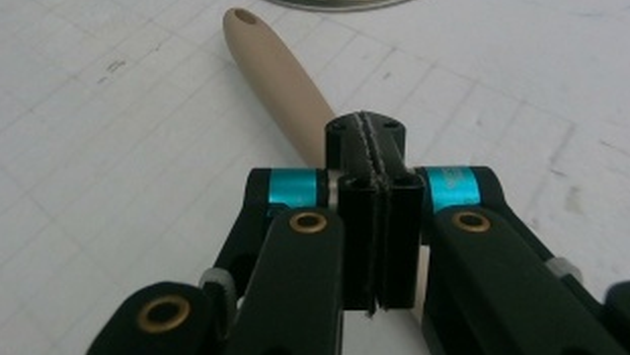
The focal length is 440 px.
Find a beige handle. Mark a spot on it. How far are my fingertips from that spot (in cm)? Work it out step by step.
Where the fingertips would meet: at (350, 161), depth ≈ 11.2 cm
Beige handle: at (282, 84), depth ≈ 16.9 cm
Ahead = object depth − fingertip depth = 16.9 − 11.2 = 5.7 cm
Right of the fingertips ≈ -2.2 cm
Down from the fingertips ≈ -2.6 cm
Total distance = √(ahead² + right² + down²) = √(5.7² + (-2.2)² + (-2.6)²) = 6.6 cm
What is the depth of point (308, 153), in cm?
15.2
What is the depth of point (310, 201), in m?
0.081
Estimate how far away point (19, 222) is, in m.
0.163
